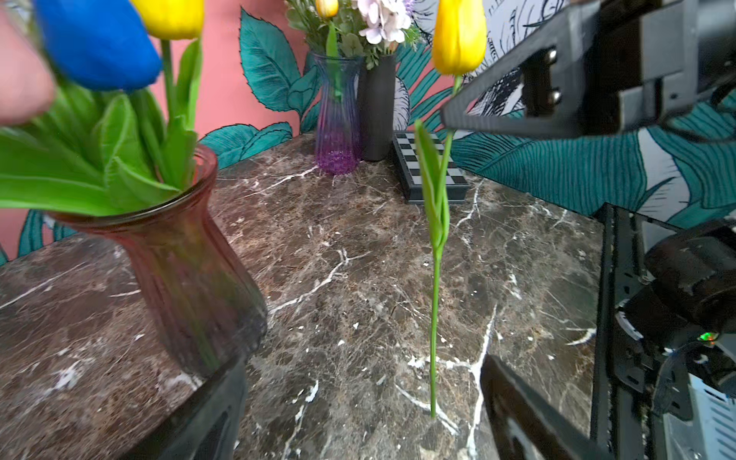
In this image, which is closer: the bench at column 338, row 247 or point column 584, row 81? point column 584, row 81
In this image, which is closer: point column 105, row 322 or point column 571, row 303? point column 105, row 322
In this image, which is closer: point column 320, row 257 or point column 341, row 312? point column 341, row 312
